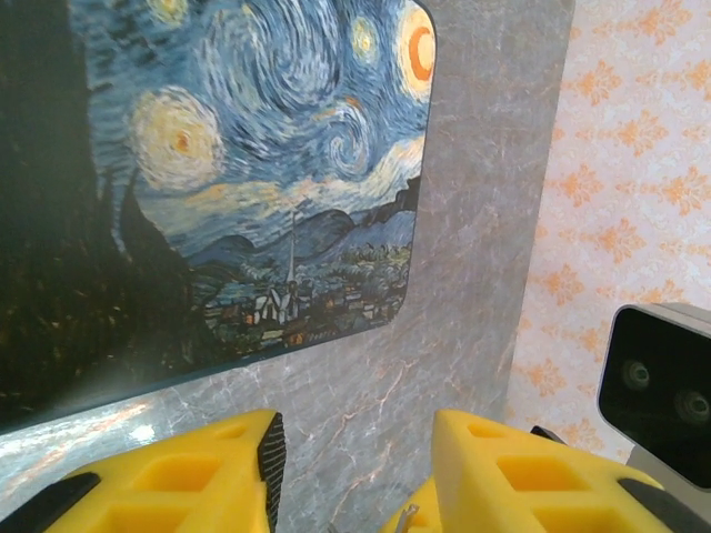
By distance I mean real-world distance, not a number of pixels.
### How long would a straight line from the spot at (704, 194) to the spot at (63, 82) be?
About 665 mm, straight-line.

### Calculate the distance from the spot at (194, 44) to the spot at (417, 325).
The distance is about 304 mm.

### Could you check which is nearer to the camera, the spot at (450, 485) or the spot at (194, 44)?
It looks like the spot at (450, 485) is nearer.

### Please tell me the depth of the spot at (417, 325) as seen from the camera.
The depth is 371 mm.

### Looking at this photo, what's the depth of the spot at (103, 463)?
It's 68 mm away.

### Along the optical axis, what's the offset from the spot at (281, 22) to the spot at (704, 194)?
Around 413 mm deeper.

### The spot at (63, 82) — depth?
Approximately 81 mm.

